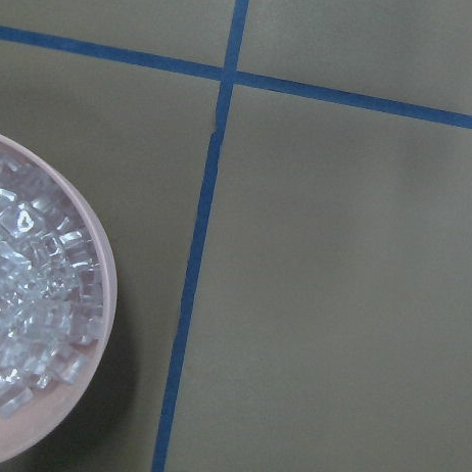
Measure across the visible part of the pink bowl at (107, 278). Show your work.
Actual size ≈ 15.8 cm
Edge pixels: (40, 159), (40, 440)
Apparent size = 440 - 159 = 281 px
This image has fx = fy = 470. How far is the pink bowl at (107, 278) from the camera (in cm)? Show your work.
Distance = focal length × actual size / apparent size = 470 × 15.8 / 281 = 26.4 cm
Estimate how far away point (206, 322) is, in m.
0.365
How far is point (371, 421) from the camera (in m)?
0.373
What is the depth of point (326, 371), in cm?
37.1
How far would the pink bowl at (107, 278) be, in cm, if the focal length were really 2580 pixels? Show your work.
Distance = focal length × actual size / apparent size = 2580 × 15.8 / 281 = 145.1 cm
